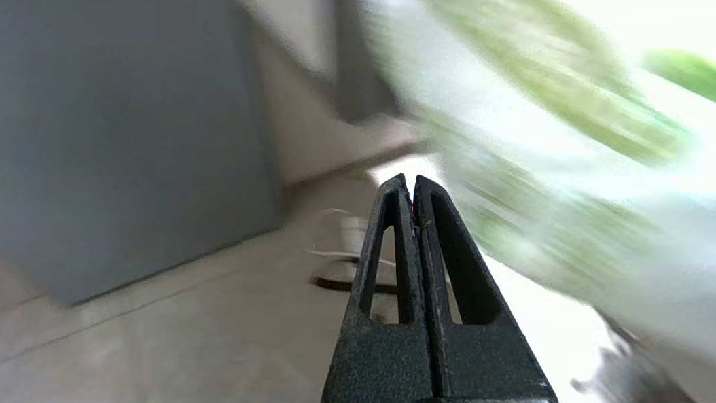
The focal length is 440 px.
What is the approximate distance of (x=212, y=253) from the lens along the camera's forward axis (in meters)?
1.267

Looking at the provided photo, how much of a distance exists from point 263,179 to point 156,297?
1.404ft

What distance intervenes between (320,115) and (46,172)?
643 mm

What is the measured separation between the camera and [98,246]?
1.060 metres

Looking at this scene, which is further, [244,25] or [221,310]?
[221,310]

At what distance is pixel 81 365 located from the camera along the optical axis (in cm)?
106.9

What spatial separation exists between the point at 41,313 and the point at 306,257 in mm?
701

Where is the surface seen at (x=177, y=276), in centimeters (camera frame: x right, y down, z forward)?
(-49.7, 20.8, 122.8)

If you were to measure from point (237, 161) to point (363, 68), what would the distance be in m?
0.762

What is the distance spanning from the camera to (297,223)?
133.4 centimetres

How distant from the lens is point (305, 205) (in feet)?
4.552

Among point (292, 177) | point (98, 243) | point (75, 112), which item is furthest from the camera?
point (292, 177)

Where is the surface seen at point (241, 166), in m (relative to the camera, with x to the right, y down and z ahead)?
(-0.290, -0.087, 1.111)

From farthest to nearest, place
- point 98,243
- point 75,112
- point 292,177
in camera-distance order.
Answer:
point 292,177, point 98,243, point 75,112

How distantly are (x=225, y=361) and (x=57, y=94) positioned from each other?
660mm

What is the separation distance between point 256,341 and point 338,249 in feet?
1.093

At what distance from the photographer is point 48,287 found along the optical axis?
1.067 meters

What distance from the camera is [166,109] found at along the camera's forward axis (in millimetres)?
919

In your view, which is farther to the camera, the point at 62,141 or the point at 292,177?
the point at 292,177

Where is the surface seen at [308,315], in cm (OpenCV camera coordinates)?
(-12.4, 28.8, 111.4)

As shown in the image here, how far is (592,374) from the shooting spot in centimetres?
95.7

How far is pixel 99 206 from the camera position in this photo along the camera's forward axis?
3.253 feet
